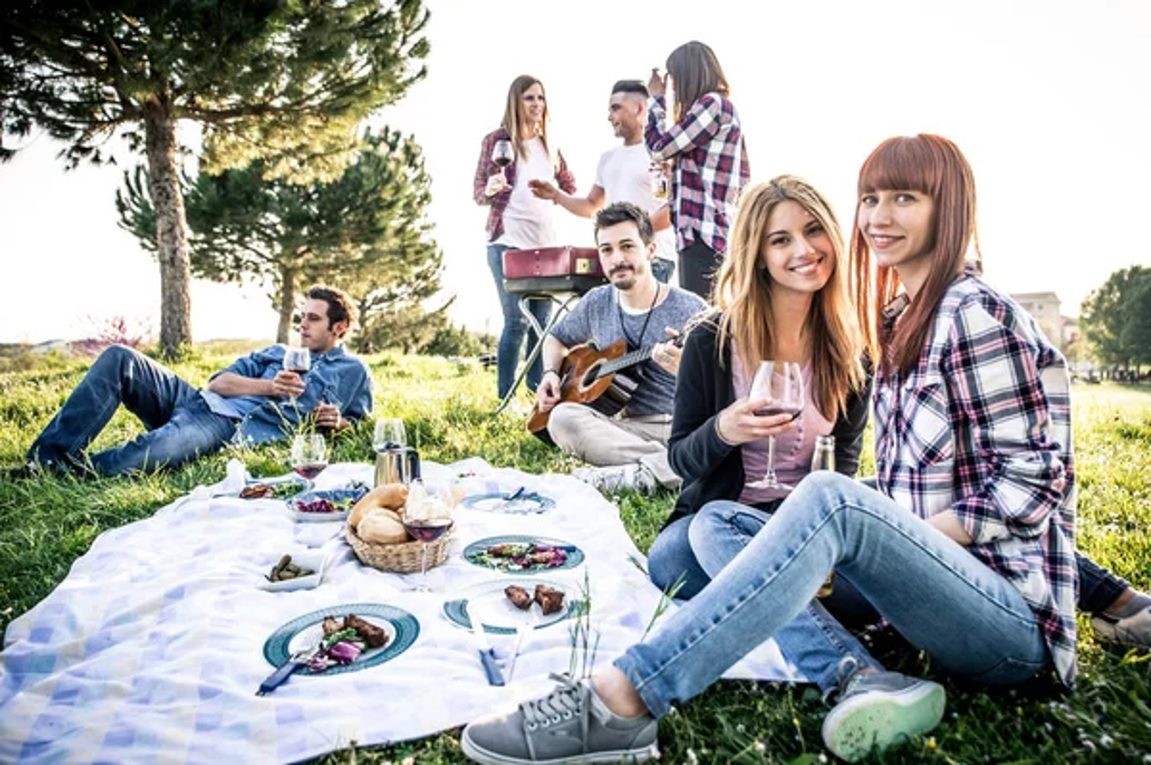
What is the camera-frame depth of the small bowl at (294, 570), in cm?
272.0
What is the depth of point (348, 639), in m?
2.113
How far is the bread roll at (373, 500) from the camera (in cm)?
292.3
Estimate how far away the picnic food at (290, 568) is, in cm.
270.1
